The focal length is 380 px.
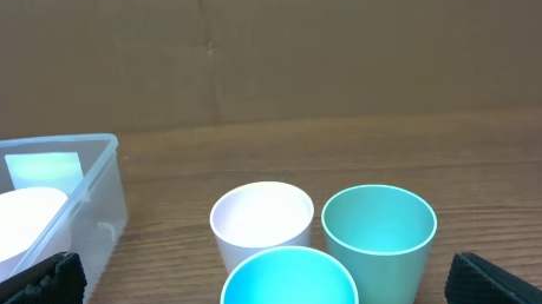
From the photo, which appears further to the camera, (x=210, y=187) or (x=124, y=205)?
(x=210, y=187)

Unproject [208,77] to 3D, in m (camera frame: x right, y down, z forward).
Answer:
(-0.099, -0.119, 0.598)

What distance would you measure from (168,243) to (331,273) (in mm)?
208

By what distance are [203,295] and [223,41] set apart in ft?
1.240

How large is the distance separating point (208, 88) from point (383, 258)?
1.437 feet

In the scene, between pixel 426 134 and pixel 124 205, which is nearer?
pixel 124 205

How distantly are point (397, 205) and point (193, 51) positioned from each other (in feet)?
1.328

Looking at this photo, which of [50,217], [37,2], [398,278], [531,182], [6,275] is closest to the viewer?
[398,278]

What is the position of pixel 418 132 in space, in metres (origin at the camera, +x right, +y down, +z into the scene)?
(0.212, -0.028, 0.555)

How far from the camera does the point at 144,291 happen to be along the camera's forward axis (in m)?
0.336

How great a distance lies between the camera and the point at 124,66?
0.592 meters

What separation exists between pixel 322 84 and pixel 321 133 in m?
0.083

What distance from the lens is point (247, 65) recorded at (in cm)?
58.8

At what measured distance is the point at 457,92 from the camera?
602 millimetres

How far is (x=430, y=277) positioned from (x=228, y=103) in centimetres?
40.0

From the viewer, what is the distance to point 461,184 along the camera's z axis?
0.437 m

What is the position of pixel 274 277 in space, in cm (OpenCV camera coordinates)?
(0.2, 8.1, 25.3)

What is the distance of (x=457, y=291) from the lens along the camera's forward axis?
9.4 centimetres

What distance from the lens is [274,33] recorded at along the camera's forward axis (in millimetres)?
564

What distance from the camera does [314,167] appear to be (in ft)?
1.625

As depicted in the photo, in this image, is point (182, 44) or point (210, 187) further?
point (182, 44)

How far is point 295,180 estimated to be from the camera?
0.470 m

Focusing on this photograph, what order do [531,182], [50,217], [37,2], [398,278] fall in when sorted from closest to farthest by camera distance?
1. [398,278]
2. [50,217]
3. [531,182]
4. [37,2]
